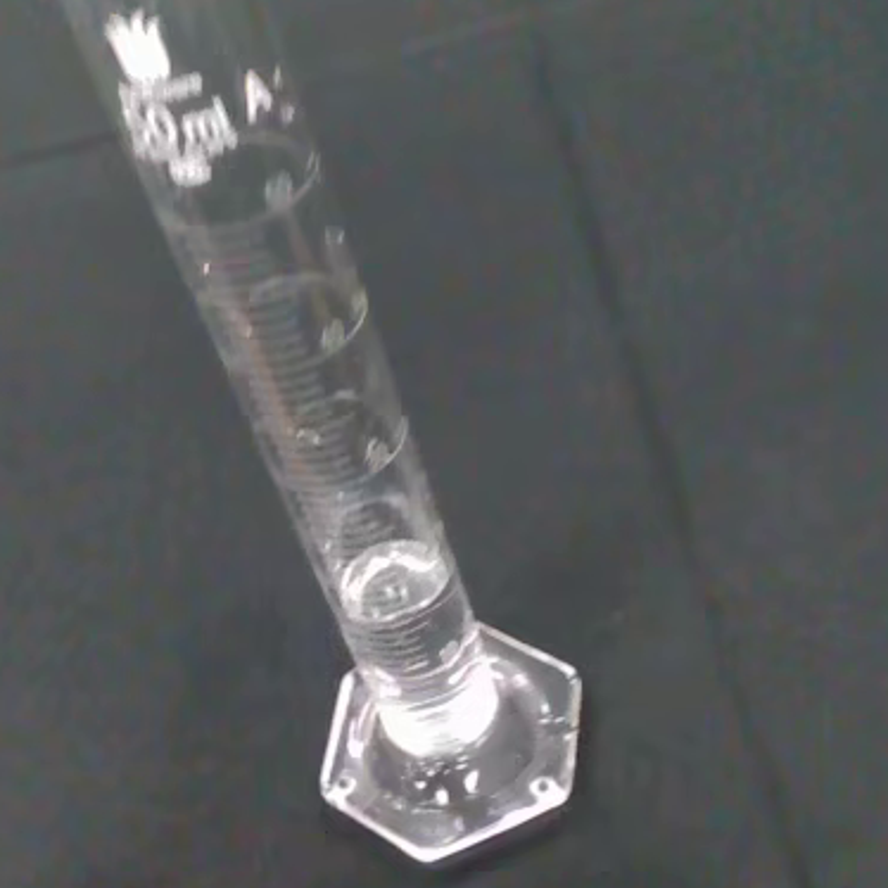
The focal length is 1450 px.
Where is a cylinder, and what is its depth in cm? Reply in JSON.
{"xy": [176, 41], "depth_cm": 19.6}
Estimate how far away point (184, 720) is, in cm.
35.4
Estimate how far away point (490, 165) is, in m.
0.484
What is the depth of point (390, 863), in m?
0.313
